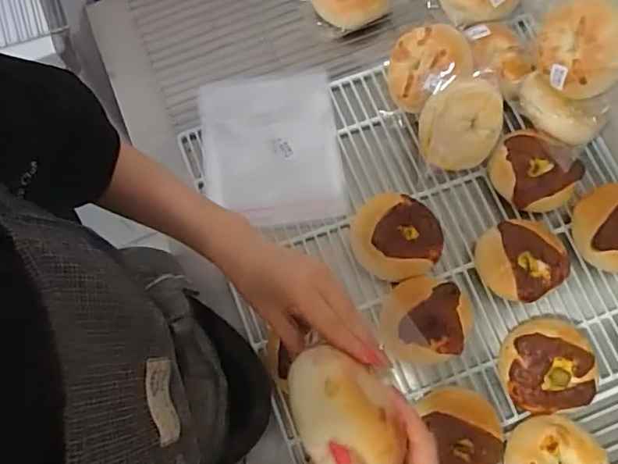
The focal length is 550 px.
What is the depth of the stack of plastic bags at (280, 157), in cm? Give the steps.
Edge pixels: (262, 76), (279, 225)
Actual size ≈ 20.4 cm
Size in the image = √((279 − 262)² + (225 − 76)²) = 150 px
Depth = focal length × actual size ÷ size in the image = 550 × 20.4 ÷ 150 = 74.8 cm
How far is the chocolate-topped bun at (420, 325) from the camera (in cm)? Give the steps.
Edge pixels: (379, 320), (473, 320)
Actual size ≈ 11.5 cm
Size in the image = 473 − 379 = 94 px
Depth = focal length × actual size ÷ size in the image = 550 × 11.5 ÷ 94 = 67.3 cm
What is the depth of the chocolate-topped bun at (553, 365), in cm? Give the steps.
Edge pixels: (497, 365), (597, 365)
Actual size ≈ 12.0 cm
Size in the image = 597 − 497 = 100 px
Depth = focal length × actual size ÷ size in the image = 550 × 12.0 ÷ 100 = 66.0 cm
